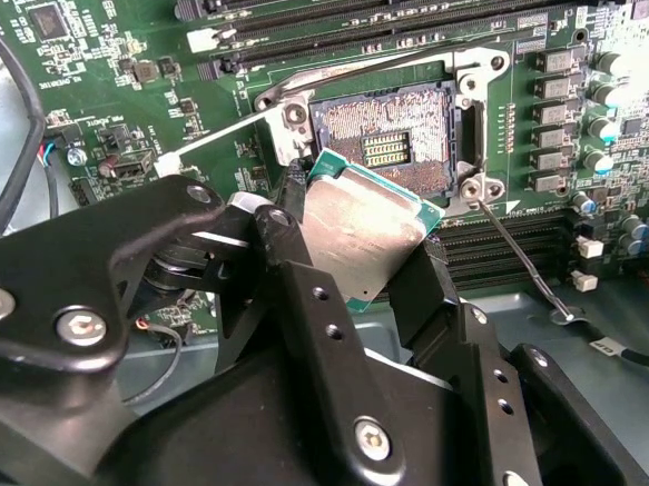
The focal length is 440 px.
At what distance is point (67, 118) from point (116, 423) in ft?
0.544

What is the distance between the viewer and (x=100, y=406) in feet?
0.205

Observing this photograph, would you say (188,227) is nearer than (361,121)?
Yes

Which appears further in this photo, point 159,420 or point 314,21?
point 314,21

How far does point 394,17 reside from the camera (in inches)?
6.43

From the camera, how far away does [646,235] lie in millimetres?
211

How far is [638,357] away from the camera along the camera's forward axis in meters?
0.187

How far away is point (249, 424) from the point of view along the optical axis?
0.064 meters

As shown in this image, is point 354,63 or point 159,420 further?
point 354,63

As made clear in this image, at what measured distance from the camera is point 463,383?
0.316 ft

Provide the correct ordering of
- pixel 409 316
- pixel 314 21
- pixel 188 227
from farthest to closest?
pixel 314 21 > pixel 409 316 > pixel 188 227

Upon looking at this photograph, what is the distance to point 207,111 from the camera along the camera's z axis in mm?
184

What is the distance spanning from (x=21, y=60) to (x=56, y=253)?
0.145 meters

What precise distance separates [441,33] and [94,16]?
0.430 feet

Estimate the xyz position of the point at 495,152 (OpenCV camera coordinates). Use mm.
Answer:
(75, -40, 193)

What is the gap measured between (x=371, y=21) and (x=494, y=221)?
10.3 cm

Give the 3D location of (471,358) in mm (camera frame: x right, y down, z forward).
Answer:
(34, 27, 101)

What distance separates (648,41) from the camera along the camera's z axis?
0.559 feet

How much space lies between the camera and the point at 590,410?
0.325ft

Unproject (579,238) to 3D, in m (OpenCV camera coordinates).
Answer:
(0.118, -0.002, 0.202)

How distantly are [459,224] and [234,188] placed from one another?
0.107 meters

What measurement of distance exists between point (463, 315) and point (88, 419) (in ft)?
0.300

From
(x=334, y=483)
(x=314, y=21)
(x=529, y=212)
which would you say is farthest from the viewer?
(x=529, y=212)
